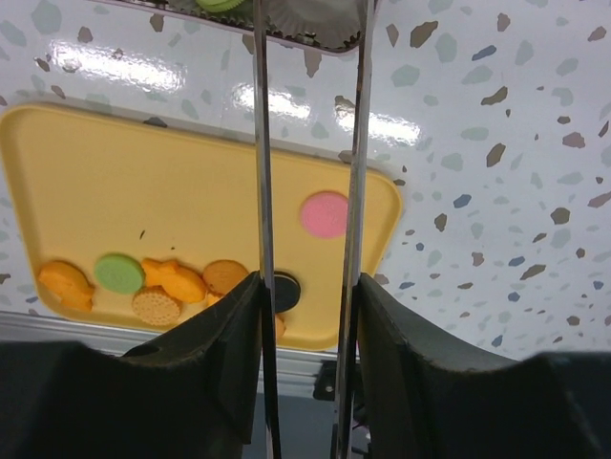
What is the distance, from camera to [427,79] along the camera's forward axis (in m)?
0.262

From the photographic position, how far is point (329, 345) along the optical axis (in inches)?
16.27

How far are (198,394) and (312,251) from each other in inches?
11.21

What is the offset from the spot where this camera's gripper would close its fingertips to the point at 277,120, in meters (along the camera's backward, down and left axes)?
(-0.127, -0.102, 0.025)

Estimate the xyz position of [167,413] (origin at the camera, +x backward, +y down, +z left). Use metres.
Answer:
(-0.055, 0.026, 0.021)

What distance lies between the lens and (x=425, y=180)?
31.0cm

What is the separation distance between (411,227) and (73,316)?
1.122 ft

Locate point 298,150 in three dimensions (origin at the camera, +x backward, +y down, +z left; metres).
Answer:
(-0.290, -0.065, 0.011)

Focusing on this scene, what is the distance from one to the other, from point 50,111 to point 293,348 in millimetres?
307

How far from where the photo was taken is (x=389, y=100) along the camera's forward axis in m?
0.270

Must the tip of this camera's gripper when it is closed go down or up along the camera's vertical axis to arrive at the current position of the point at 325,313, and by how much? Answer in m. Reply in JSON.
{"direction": "down", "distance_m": 0.063}

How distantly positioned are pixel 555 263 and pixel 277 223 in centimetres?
27.9

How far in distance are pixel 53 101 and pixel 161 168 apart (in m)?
0.083

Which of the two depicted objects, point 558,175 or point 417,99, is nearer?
point 417,99

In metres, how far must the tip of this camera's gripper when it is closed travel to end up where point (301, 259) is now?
0.202

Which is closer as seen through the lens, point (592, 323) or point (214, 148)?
point (214, 148)

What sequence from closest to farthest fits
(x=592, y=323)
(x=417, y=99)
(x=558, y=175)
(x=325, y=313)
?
(x=417, y=99)
(x=558, y=175)
(x=325, y=313)
(x=592, y=323)

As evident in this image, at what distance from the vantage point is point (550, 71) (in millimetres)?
262

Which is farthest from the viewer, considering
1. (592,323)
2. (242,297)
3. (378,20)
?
(592,323)

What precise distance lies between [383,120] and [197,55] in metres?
0.137

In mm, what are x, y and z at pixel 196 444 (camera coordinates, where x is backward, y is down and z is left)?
(-68, 38, 21)

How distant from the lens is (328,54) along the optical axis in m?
0.250

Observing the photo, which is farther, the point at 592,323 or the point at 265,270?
the point at 592,323

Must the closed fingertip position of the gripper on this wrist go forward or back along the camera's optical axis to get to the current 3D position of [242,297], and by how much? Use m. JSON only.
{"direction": "back", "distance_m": 0.039}

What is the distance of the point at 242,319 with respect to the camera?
98mm

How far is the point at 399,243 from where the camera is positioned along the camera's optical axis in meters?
0.348

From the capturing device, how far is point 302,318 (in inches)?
15.70
